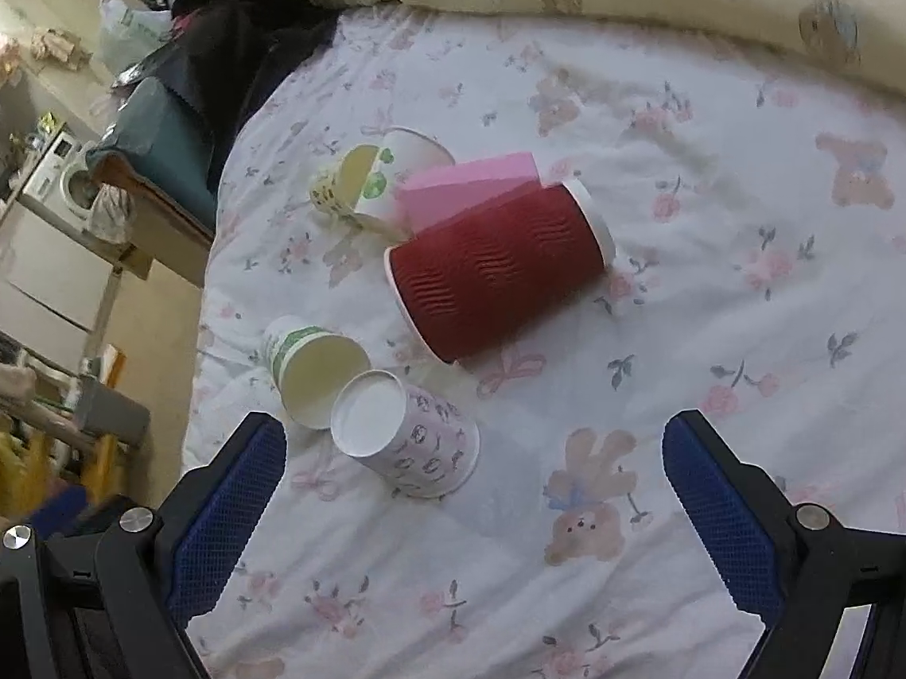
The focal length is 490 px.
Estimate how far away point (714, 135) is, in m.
0.309
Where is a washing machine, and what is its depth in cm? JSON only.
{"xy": [57, 191], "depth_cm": 200.7}
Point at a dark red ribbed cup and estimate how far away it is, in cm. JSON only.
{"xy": [482, 273], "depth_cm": 28.2}
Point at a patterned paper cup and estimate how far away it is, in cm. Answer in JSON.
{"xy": [415, 439], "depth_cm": 25.5}
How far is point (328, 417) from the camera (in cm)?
33.7
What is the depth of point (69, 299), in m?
1.959
